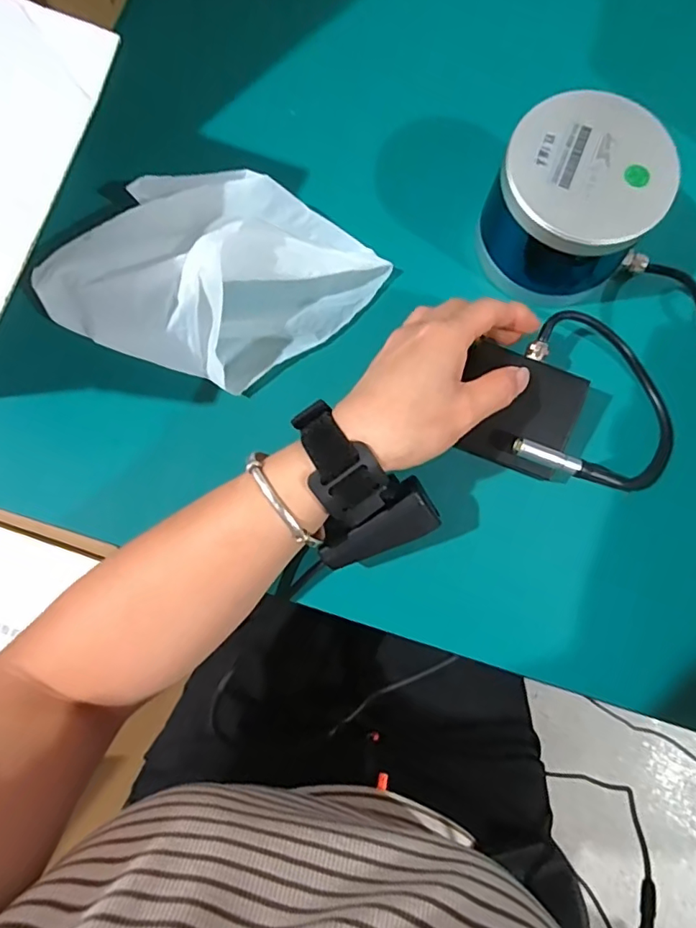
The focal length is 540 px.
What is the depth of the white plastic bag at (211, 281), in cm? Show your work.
Edges: (128, 184), (338, 332)
True size ~ 16.6 cm
Size in pixels = sqrt((338 - 128)**2 + (332 - 184)**2) = 257 px
Depth = focal length * true size / size in pixels = 540 * 16.6 / 257 = 34.9 cm
